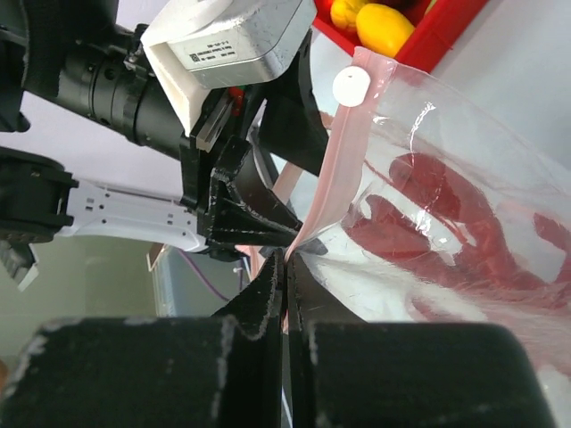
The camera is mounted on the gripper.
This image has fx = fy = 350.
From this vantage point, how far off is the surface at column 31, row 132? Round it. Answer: 67 cm
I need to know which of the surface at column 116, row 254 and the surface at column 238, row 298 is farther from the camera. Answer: The surface at column 116, row 254
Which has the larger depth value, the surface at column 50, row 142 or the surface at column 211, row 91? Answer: The surface at column 50, row 142
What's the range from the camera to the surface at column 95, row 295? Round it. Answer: 172 cm
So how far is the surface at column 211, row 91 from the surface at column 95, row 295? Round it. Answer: 187 cm
